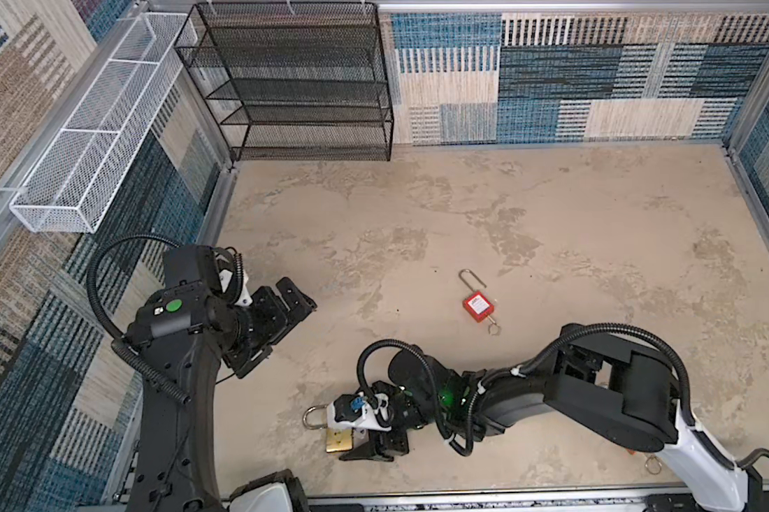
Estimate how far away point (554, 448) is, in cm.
81.6
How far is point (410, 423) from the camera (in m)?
0.77
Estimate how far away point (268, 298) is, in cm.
70.4
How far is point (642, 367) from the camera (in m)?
0.56
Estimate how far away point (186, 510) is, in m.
0.40
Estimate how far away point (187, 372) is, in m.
0.48
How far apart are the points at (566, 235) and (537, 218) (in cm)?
7.2
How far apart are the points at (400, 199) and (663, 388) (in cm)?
70.9
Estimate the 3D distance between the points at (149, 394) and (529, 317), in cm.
61.6
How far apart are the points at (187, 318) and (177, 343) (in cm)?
2.9
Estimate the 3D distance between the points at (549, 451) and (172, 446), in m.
0.56
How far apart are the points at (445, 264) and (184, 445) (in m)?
0.63
